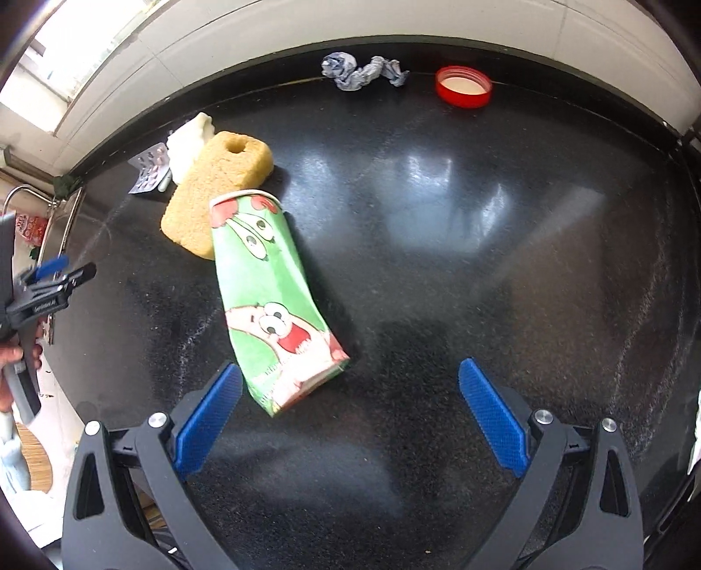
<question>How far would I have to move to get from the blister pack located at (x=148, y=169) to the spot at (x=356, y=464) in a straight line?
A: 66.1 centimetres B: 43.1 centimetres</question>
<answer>B</answer>
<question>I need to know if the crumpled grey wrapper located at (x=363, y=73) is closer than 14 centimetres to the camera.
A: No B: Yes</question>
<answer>A</answer>
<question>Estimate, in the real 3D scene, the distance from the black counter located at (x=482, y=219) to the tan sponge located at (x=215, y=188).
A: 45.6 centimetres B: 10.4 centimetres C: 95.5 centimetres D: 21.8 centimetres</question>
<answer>D</answer>
